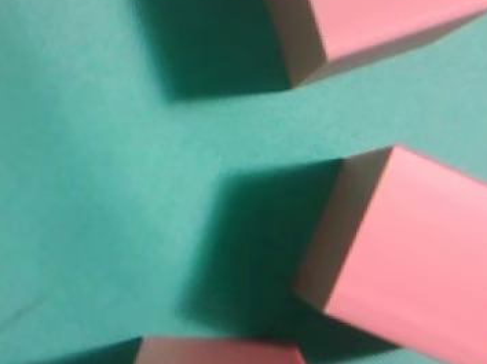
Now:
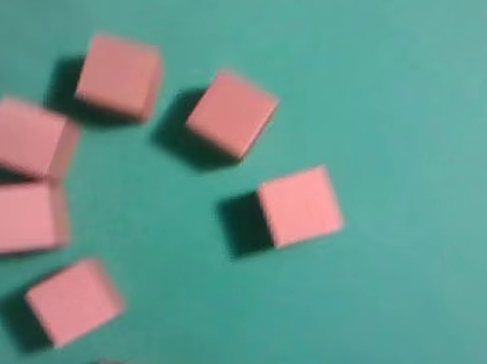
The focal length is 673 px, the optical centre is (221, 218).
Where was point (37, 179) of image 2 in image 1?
out of view
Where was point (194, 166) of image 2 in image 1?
out of view
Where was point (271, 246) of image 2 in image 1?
out of view
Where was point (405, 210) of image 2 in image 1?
out of view
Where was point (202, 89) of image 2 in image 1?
out of view
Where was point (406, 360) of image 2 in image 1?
out of view
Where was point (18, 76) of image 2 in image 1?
out of view
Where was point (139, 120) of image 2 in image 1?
out of view
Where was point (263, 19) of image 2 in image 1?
out of view
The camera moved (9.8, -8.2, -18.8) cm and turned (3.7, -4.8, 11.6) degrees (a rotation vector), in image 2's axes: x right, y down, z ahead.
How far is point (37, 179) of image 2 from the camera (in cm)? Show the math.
In image 1: out of view, so can't triangulate
Estimated depth ≈ 32.7 cm
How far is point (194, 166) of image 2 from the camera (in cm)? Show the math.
In image 1: out of view, so can't triangulate
Estimated depth ≈ 32.8 cm
